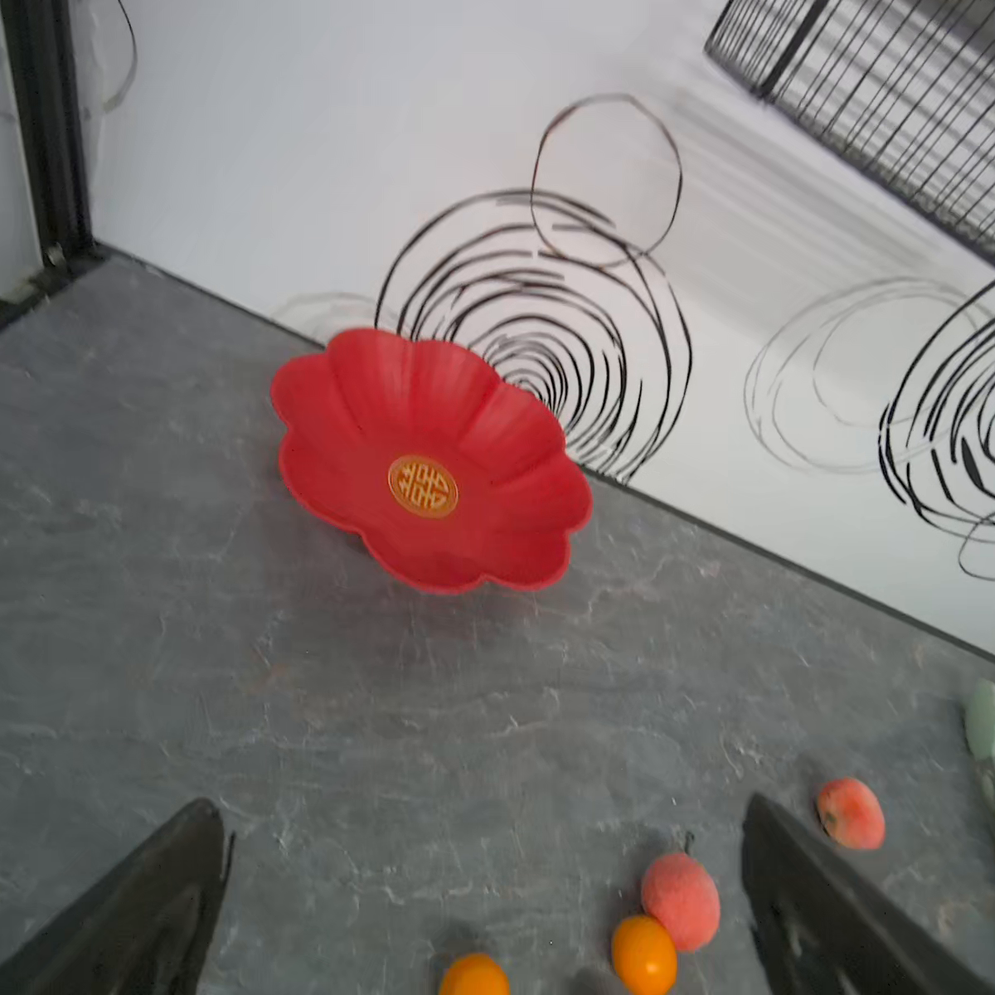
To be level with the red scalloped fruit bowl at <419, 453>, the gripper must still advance thirty-eight centimetres.
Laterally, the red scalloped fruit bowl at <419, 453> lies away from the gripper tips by five centimetres to the left.
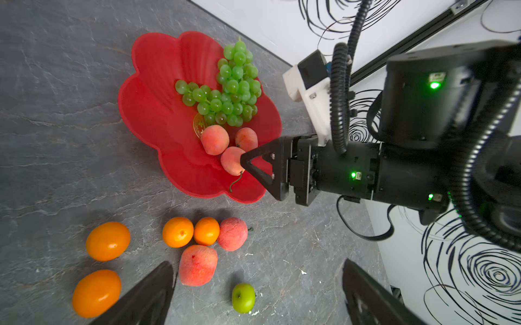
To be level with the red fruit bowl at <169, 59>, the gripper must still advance twenty-three centimetres.
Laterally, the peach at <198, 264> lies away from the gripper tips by seven centimetres to the left.
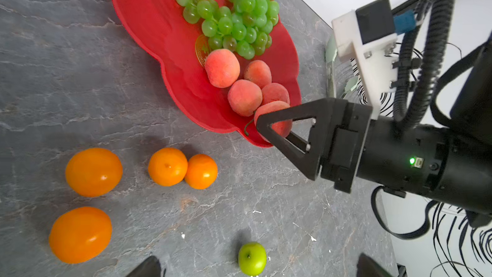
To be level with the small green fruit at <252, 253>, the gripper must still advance nine centimetres.
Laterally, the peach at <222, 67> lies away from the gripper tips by four centimetres to the left.
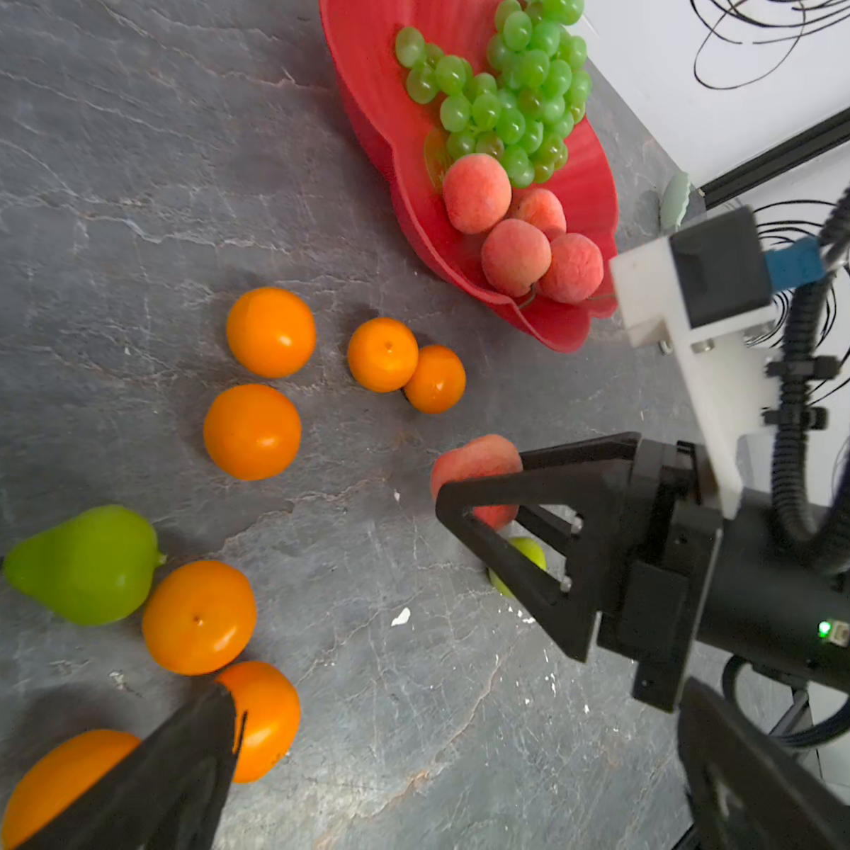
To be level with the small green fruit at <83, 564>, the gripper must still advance four centimetres.
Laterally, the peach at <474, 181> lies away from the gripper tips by one centimetre to the right.
